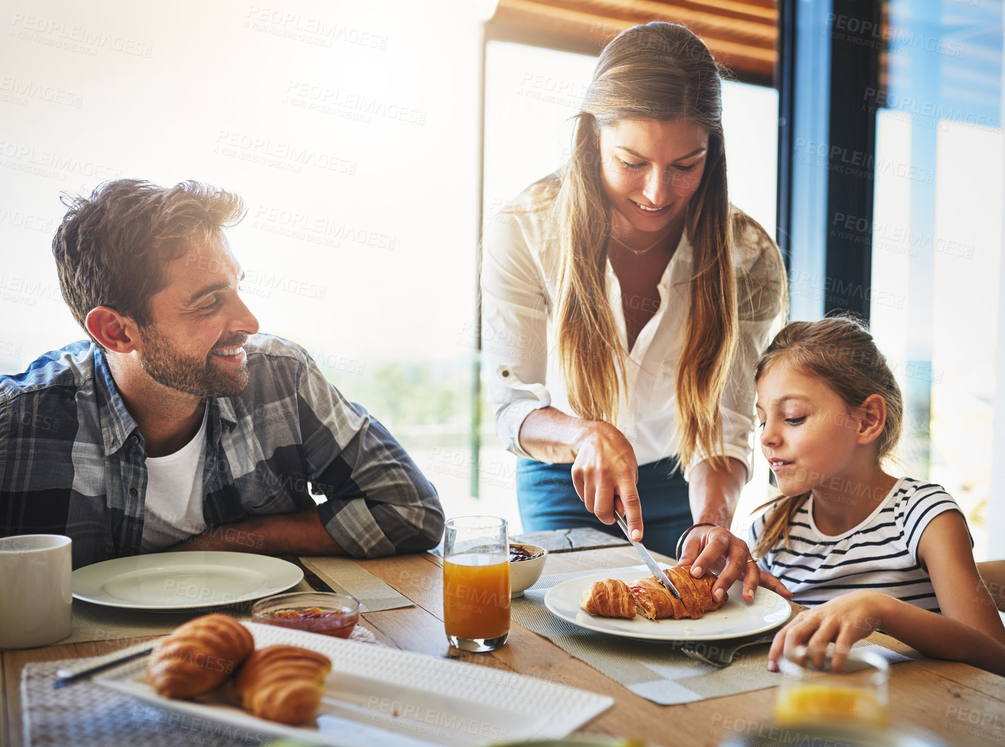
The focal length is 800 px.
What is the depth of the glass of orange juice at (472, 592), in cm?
98.3
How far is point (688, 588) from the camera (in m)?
1.105
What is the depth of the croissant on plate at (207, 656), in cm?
75.1
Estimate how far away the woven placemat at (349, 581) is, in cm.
129.2
